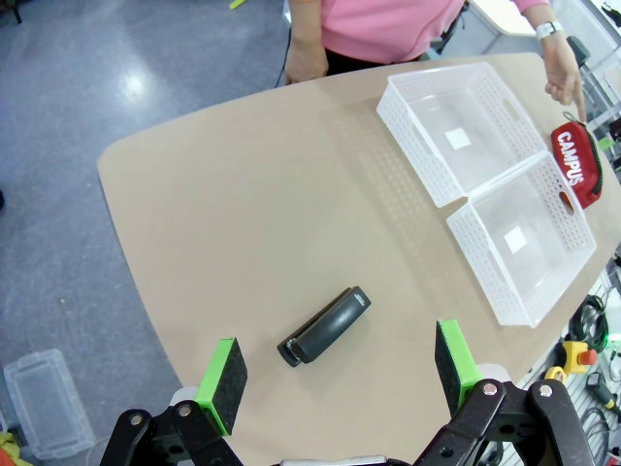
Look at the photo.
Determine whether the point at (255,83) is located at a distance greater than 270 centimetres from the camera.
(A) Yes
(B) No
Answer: B
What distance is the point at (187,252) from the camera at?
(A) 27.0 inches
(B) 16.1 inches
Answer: B
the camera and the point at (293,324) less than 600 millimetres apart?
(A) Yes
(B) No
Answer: A
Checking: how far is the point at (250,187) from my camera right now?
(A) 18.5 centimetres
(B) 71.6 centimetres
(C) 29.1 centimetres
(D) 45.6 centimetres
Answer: D
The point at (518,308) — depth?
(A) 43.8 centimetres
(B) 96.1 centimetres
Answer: A
